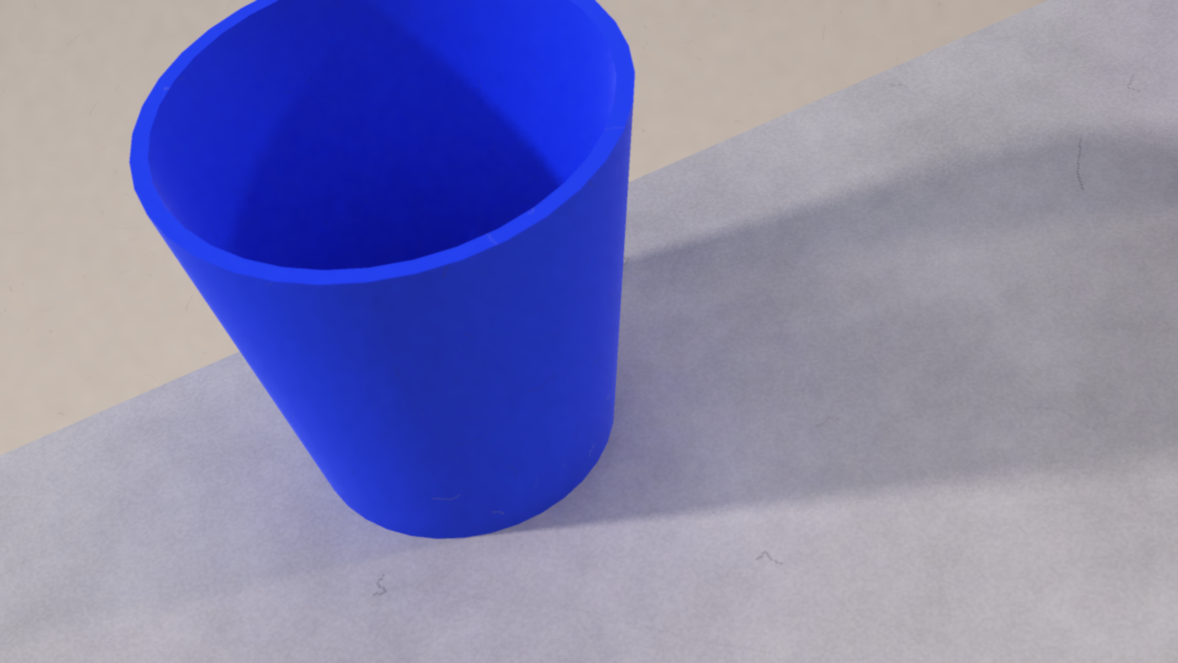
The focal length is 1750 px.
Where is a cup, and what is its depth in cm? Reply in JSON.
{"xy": [398, 173], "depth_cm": 33.2}
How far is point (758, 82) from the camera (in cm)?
140.9
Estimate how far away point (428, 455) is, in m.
0.293
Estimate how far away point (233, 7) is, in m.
1.577
